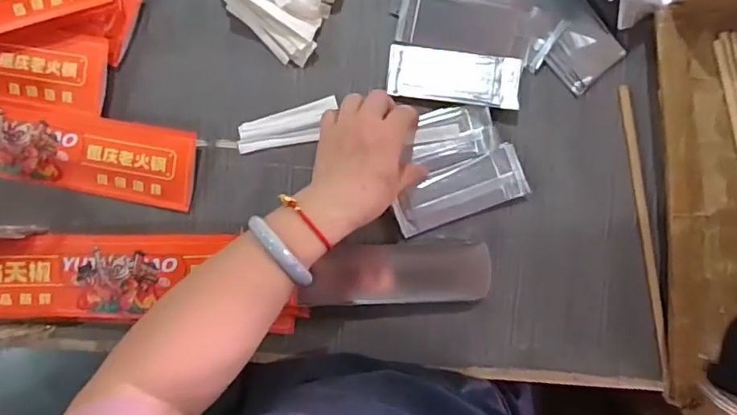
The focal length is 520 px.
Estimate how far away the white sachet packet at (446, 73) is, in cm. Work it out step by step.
Opposite edges: (387, 68), (519, 85)
Real size ≈ 12.2 cm
Size in pixels = sqrt((519 - 387)^2 + (85 - 68)^2) = 133 px
Distance = focal length * real size / size in pixels = 520 * 12.2 / 133 = 47.7 cm
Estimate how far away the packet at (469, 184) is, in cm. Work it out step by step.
Opposite edges: (395, 216), (521, 166)
Real size ≈ 12.7 cm
Size in pixels = sqrt((521 - 395)^2 + (216 - 166)^2) = 136 px
Distance = focal length * real size / size in pixels = 520 * 12.7 / 136 = 48.6 cm
